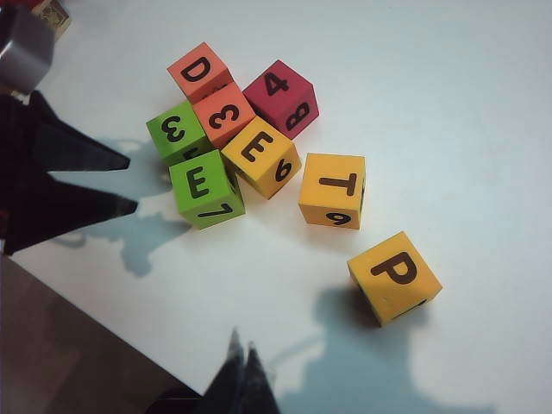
Can you tell me which is farther away, the spot at pixel 118,54 or the tabletop at 483,78?
spot at pixel 118,54
i need the depth for the spot at pixel 407,59
Give it in centimeters.
42.1
the depth at the spot at pixel 217,370? Give it in centimeters.
34.4
At what distance from the camera does the spot at pixel 128,278 appear? Give it in centimeters.
39.5
depth from camera for the spot at pixel 185,69
Give it in centimeters.
41.4
Let me know the depth of the spot at pixel 528,52. Give it in centimeters.
39.3
does the spot at pixel 234,148 exceed 19 centimeters in distance from the camera
Yes.
